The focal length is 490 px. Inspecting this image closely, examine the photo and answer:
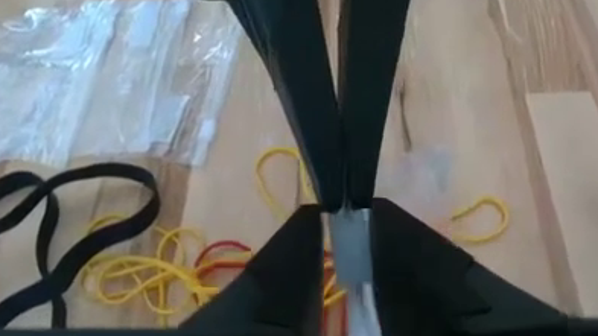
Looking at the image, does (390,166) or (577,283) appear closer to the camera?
(577,283)

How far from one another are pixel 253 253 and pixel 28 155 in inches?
7.10

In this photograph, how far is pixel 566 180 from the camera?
29.3 cm

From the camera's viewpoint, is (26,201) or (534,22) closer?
(26,201)

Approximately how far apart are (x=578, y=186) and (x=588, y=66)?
9.9cm

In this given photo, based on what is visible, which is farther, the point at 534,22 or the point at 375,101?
the point at 534,22

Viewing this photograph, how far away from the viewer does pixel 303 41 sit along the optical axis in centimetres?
9.7

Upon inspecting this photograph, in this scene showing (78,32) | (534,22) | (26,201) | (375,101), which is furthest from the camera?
(78,32)

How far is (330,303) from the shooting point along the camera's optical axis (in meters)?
0.267

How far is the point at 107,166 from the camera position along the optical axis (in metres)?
0.322

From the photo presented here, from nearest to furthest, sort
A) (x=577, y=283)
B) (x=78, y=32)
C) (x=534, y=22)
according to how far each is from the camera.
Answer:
(x=577, y=283) < (x=534, y=22) < (x=78, y=32)

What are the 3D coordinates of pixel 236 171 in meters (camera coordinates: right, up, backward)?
(-0.040, -0.002, -0.320)

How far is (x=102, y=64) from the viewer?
0.383m

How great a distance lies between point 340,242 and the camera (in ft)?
0.339

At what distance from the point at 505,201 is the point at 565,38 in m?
0.148

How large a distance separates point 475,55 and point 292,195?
17.0cm

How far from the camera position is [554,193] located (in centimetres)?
28.9

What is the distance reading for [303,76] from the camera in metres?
0.098

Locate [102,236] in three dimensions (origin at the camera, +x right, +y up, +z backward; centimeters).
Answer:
(-11.6, -4.0, -29.3)

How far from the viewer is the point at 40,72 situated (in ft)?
1.269

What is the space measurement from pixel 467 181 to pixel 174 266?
7.07 inches

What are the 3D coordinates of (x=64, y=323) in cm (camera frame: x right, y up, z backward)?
(-13.0, -8.6, -27.6)

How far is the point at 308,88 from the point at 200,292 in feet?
0.660
